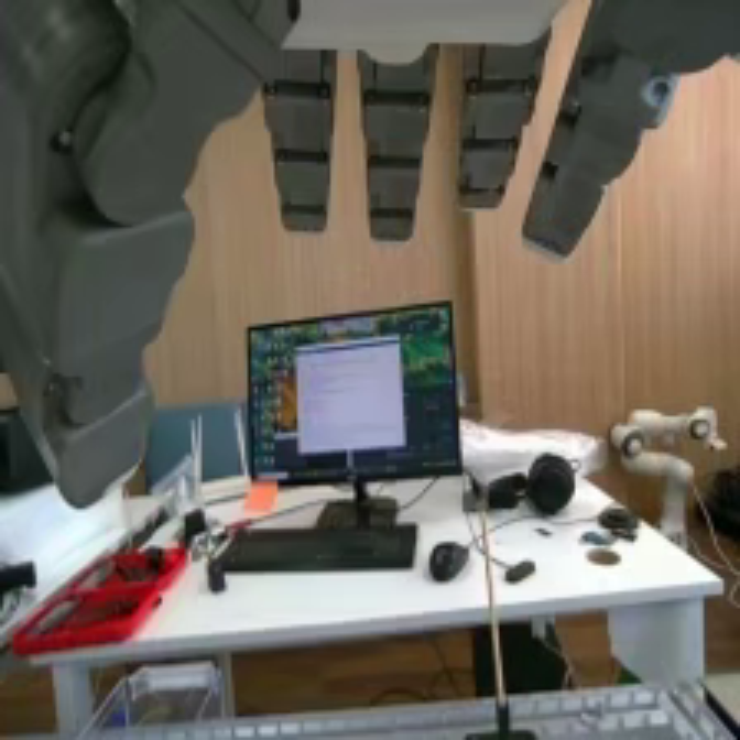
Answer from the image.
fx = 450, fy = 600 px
Working up from the photo's lower edge, would the mouse be met later than the monitor?
no
To tow the black keyboard at column 252, row 550 toward the nearer side edge of the picture, do you pull it right?
no
